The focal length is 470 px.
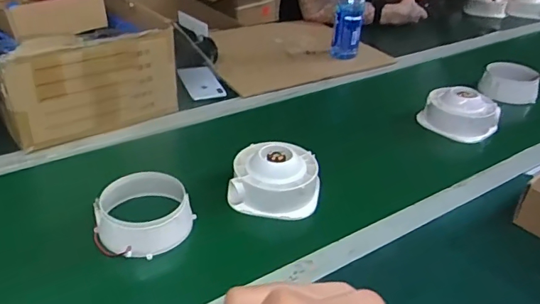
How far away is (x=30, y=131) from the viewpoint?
2.500 ft

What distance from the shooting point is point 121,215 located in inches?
24.46

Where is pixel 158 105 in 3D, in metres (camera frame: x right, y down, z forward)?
(-0.209, -0.087, 0.875)

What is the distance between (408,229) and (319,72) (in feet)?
2.049

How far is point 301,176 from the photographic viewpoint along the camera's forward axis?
69.8 centimetres

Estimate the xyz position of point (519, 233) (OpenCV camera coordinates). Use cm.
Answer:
(35.9, 11.7, 67.2)

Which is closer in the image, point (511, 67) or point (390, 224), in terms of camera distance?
point (390, 224)

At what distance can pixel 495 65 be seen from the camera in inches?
41.54

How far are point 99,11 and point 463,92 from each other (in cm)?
72.7

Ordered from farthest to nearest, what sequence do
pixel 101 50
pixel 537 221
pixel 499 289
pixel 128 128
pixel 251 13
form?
pixel 251 13 → pixel 128 128 → pixel 101 50 → pixel 537 221 → pixel 499 289

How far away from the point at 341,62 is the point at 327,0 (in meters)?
0.284

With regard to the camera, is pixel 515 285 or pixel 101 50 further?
pixel 101 50

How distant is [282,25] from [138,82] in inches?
20.38

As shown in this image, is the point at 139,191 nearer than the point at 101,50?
Yes

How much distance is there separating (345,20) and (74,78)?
64.1 cm

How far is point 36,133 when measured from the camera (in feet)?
2.521

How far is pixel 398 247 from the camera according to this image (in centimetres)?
61.4

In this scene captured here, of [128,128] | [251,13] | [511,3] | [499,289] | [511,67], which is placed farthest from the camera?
[251,13]

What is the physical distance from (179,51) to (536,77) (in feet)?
2.679

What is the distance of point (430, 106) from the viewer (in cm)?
92.9

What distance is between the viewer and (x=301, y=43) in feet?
3.960

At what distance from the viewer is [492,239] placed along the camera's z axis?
2.140ft

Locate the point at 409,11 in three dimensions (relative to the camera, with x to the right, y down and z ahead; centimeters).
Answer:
(39.9, -40.1, 133.5)
